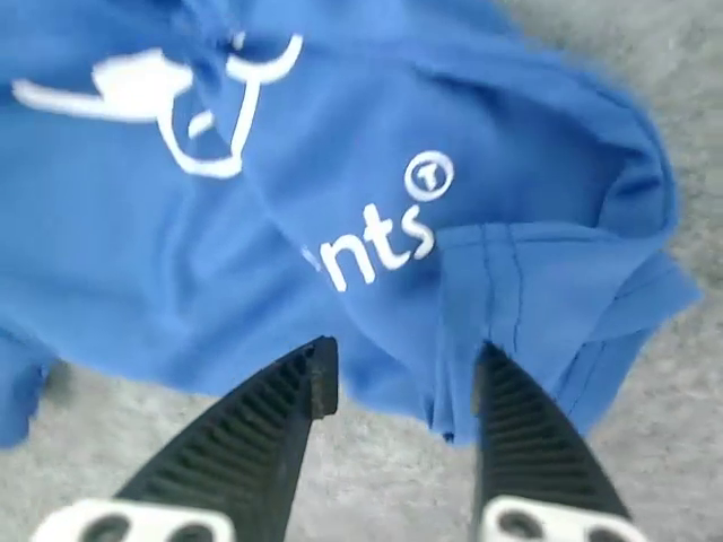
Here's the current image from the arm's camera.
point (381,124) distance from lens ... 13.4 centimetres
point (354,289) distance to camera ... 15.0 centimetres
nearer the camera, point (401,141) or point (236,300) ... point (401,141)
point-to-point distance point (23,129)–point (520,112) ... 14.1 centimetres
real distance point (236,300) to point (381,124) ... 7.6 centimetres
